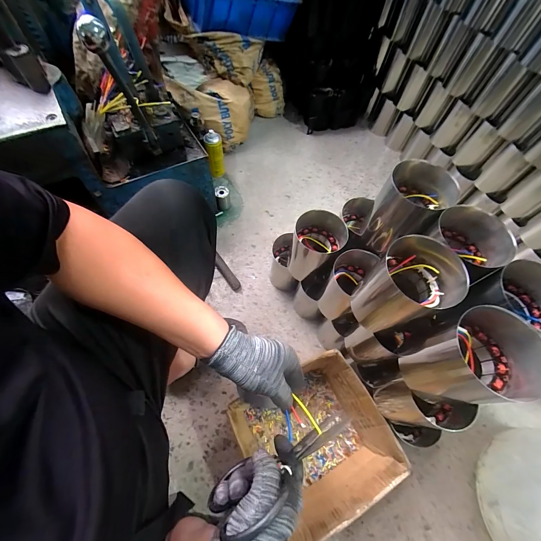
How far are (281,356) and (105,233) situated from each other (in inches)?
10.47

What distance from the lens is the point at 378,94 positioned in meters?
1.205

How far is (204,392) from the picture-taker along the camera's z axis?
731mm

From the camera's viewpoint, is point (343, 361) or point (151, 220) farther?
point (343, 361)

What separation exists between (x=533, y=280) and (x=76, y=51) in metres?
1.128

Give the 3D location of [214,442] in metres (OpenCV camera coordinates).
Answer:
(-0.142, 0.437, 0.686)

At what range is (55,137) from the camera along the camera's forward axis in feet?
1.808

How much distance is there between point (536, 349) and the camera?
35.8 centimetres

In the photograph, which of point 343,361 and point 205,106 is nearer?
point 343,361

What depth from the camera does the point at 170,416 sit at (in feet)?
2.301

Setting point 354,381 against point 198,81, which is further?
point 198,81

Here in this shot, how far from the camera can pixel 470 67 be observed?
0.863 meters

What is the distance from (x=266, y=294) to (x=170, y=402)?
0.403 meters

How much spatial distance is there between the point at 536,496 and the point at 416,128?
118.0 centimetres

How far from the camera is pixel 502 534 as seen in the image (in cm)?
58.7

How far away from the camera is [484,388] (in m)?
0.364

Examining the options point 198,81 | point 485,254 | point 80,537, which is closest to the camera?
point 80,537

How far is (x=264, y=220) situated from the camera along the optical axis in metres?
1.010

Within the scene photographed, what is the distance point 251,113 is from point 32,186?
42.28 inches

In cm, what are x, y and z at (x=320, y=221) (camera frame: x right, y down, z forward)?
(12.6, -12.5, 68.3)

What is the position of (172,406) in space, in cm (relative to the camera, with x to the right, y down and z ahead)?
(-25.8, 35.8, 71.0)

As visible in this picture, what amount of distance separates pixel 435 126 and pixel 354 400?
104.5 centimetres

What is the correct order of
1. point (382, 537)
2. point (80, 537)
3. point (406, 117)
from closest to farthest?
point (80, 537)
point (382, 537)
point (406, 117)
